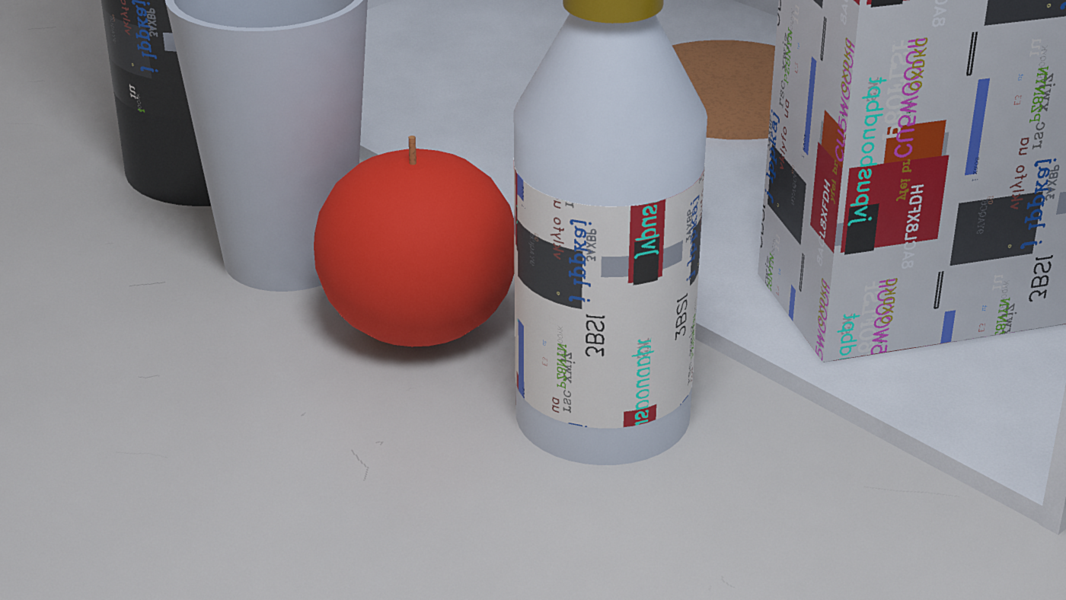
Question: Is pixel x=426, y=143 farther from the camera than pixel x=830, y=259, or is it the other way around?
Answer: pixel x=426, y=143

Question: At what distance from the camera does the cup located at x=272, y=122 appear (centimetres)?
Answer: ~63.1 cm

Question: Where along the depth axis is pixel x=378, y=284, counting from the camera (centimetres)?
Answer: ~60.6 cm

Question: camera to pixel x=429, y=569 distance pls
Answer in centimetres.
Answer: ~54.0 cm

